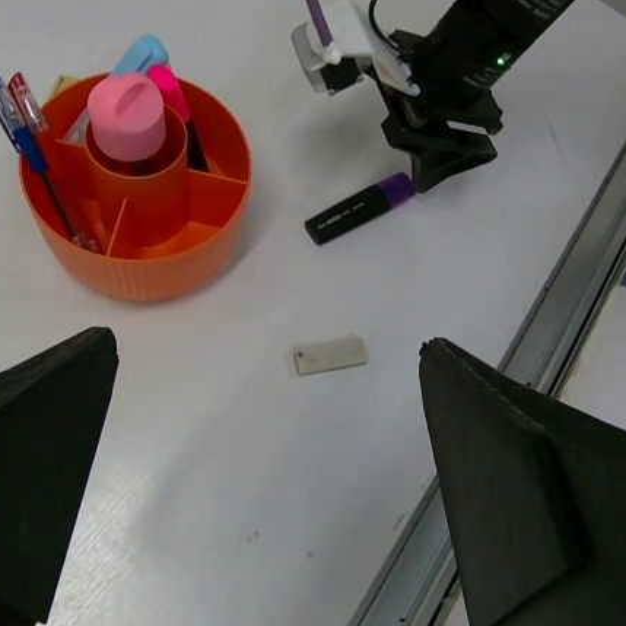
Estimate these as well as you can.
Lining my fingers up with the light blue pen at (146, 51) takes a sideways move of 8.5 centimetres to the left.
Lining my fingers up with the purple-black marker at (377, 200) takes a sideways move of 8.0 centimetres to the right.
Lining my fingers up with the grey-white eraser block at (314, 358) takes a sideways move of 2.5 centimetres to the right.
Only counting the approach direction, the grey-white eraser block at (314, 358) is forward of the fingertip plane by 14.8 centimetres.
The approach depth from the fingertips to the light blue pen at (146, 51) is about 25.7 centimetres.
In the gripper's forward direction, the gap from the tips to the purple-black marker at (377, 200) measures 28.3 centimetres.
